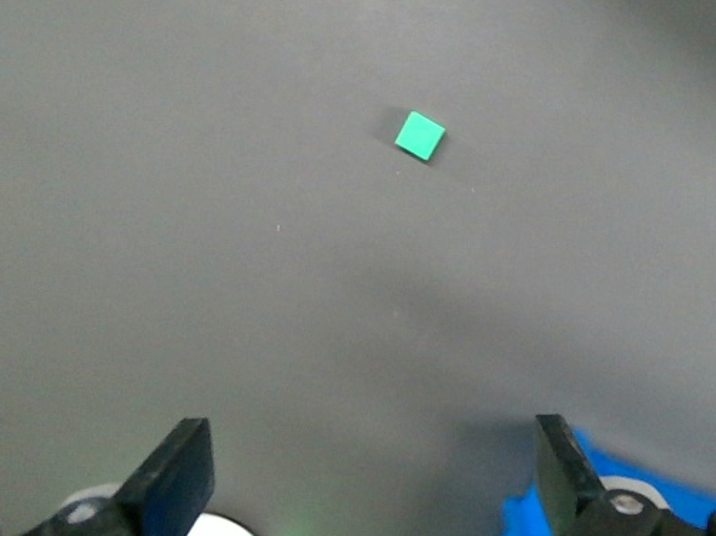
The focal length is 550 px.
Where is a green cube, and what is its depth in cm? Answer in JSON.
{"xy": [420, 137], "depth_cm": 54.5}
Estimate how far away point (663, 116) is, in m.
0.556
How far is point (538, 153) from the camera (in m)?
0.569
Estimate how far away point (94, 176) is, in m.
0.586
